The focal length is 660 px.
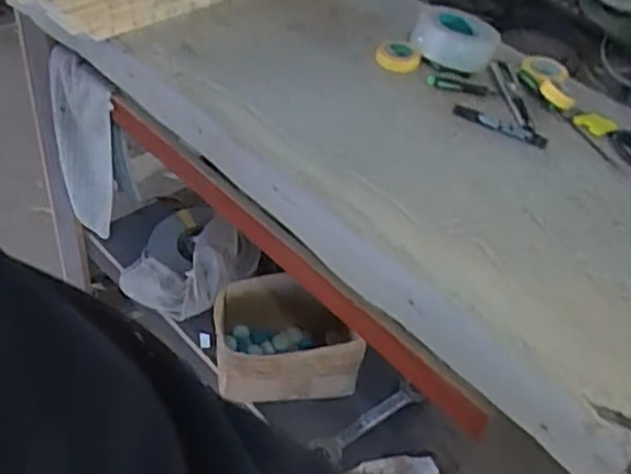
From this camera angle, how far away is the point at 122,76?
0.967m

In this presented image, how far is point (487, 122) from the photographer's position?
89.2 centimetres

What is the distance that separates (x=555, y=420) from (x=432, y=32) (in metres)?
0.599

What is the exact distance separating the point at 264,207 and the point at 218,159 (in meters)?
0.103

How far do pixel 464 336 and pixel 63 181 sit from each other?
3.481ft

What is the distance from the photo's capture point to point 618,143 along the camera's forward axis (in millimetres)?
919

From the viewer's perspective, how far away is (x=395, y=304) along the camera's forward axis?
758 millimetres

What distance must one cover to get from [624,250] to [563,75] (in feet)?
1.128

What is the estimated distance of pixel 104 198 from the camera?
4.788 feet

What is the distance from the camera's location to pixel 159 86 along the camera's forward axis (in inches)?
35.77

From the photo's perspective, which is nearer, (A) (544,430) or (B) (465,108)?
(A) (544,430)

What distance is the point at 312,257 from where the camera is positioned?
0.854 m

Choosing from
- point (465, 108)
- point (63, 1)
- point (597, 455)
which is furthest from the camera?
point (465, 108)

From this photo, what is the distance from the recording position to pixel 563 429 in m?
0.653

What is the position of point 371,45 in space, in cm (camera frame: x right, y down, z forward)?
(8.5, -28.9, 100.7)

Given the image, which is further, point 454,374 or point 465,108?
point 465,108

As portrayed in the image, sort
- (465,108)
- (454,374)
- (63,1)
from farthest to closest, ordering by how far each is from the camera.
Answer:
(465,108) → (63,1) → (454,374)

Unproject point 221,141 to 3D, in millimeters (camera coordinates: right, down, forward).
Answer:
(-125, -127, 879)

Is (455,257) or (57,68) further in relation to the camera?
(57,68)

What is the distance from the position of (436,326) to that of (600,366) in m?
0.166

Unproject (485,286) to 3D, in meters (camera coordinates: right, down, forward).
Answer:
(0.181, 0.053, 0.717)

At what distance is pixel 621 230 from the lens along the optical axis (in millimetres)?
771

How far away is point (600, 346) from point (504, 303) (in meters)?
0.099
